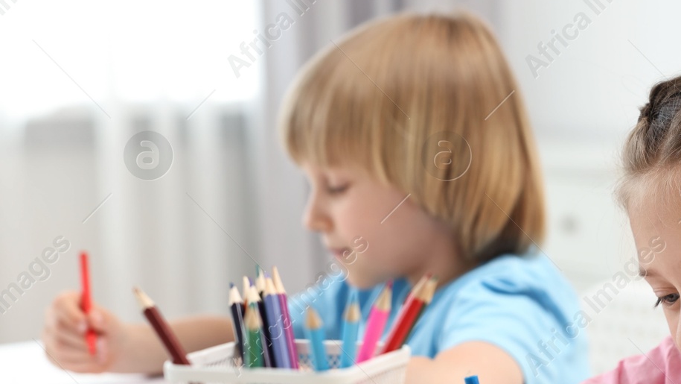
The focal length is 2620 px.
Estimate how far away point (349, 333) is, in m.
1.142
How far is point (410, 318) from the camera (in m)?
1.198
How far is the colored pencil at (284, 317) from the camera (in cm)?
113.2
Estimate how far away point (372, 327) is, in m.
1.163
